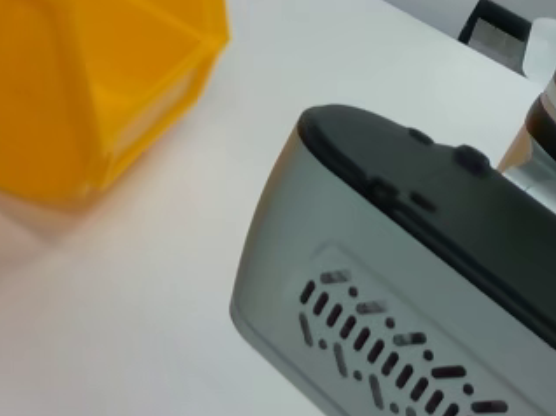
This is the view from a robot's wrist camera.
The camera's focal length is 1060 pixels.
Can you tell how far point [355, 334] is from the camera? [centimetres] 14.0 cm
What distance is point [4, 334] from the camera at? [centimetres] 42.0 cm
Estimate how far from the lens point [404, 360] is. [centimetres] 13.5 cm
Which is farther from the spot the photo was taken from, point [458, 332] or point [215, 399]? Point [215, 399]
Checking: how far is point [4, 334] from point [404, 360]? [centimetres] 31.2 cm
what depth is point [44, 37] at
[centimetres] 41.9 cm
how far apart point [355, 334] and point [443, 236]
[centimetres] 1.9 cm
Say whether point [443, 236] is located less than 17 cm from the camera that shot this. Yes
